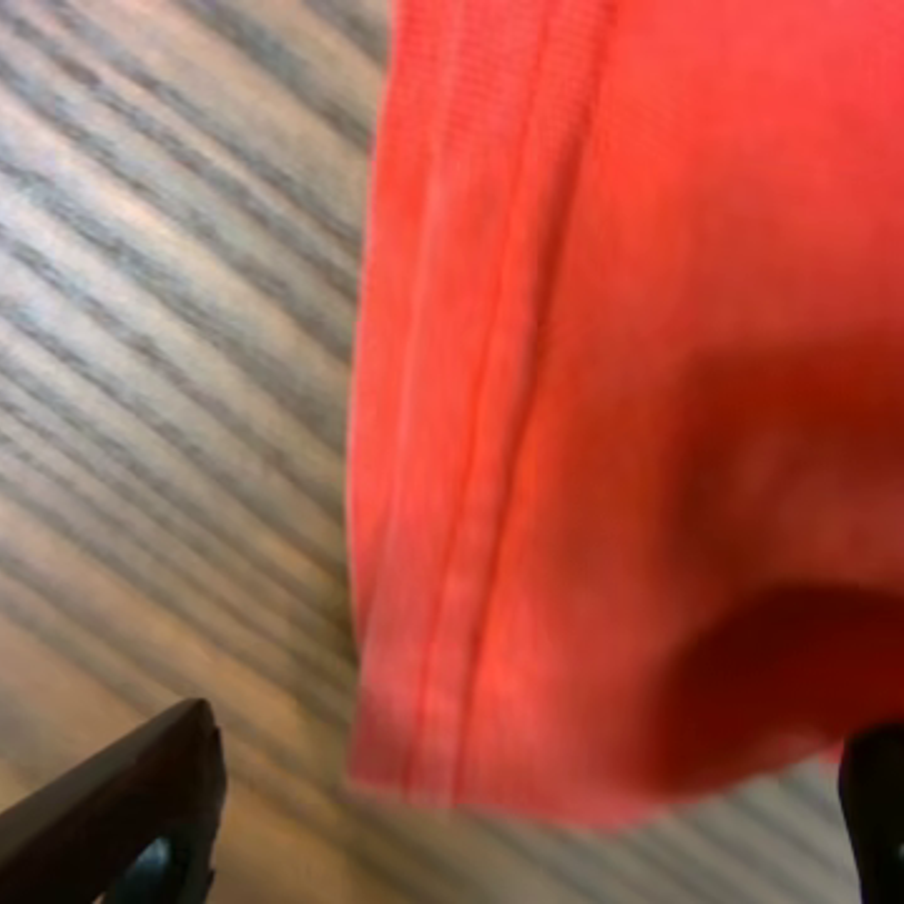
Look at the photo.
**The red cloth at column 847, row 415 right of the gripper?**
Yes

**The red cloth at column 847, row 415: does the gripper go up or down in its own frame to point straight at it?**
Move up.

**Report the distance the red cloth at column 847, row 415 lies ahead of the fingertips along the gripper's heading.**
The red cloth at column 847, row 415 is 1.1cm ahead.

